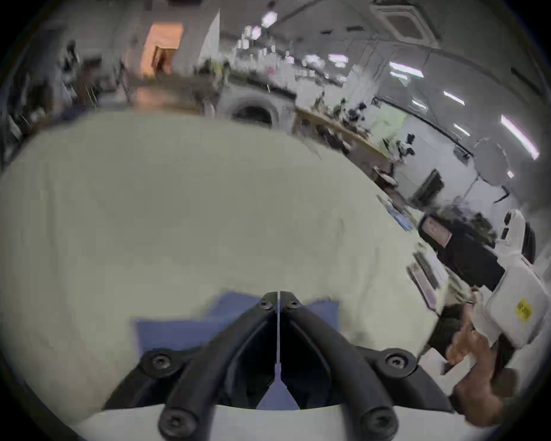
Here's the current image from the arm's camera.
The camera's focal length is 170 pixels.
I need to know: is pixel column 298, row 139 over 1300 mm from the camera?
[A] Yes
[B] No
Answer: B
What distance is pixel column 346, row 147 from the camera at?
[A] 7190 mm
[B] 3882 mm
[C] 13317 mm
[D] 24663 mm
Answer: B
Let me know the depth of pixel column 412, row 196.
[A] 5662 mm
[B] 3545 mm
[C] 2220 mm
Answer: B
I need the depth offset of pixel column 316, row 171 relative to pixel column 308, row 260, please.
[A] 334 mm
[B] 612 mm
Answer: A
What depth does the camera see pixel column 349, row 219 at?
[A] 454 mm
[B] 273 mm
[C] 754 mm
[D] 1253 mm
Answer: A
